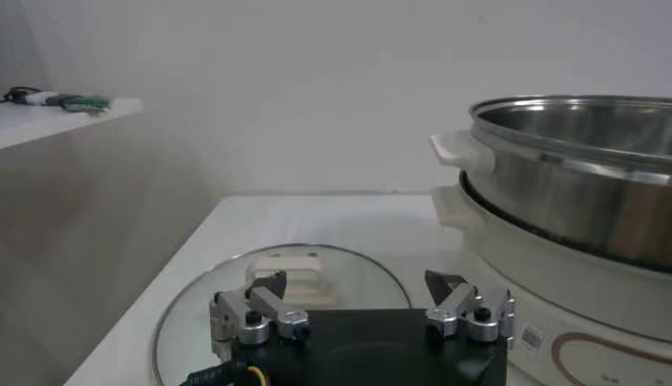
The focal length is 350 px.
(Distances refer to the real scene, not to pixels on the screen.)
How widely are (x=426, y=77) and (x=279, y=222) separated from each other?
37.3cm

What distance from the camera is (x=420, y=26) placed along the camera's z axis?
590 mm

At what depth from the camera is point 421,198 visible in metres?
0.683

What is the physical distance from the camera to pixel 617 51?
59.7cm

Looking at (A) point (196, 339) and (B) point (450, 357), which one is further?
(A) point (196, 339)

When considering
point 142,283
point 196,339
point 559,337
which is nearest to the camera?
point 559,337

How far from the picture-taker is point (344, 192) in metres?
0.721

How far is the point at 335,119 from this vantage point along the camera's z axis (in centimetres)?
66.1

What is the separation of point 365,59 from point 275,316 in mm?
549

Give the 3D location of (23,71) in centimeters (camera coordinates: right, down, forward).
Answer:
(-59.6, -23.5, 64.5)

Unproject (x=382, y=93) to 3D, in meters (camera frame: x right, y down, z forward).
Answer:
(0.080, -0.190, 0.639)

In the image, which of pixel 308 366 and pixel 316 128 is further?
pixel 316 128

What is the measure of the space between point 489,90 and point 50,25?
800 mm

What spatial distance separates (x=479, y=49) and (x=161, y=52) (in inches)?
22.48

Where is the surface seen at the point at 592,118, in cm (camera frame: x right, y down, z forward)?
(31.5, -9.7, 42.4)

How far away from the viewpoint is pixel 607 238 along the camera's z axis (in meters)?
0.224

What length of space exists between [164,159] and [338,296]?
1.634 feet

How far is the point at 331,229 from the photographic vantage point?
58.3cm

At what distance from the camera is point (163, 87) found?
2.127 feet

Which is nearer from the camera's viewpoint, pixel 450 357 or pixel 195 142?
pixel 450 357

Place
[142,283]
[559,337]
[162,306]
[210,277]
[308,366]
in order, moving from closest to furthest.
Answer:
[308,366] → [559,337] → [162,306] → [210,277] → [142,283]

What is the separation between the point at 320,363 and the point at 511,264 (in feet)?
0.698

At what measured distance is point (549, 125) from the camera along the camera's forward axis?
432 mm
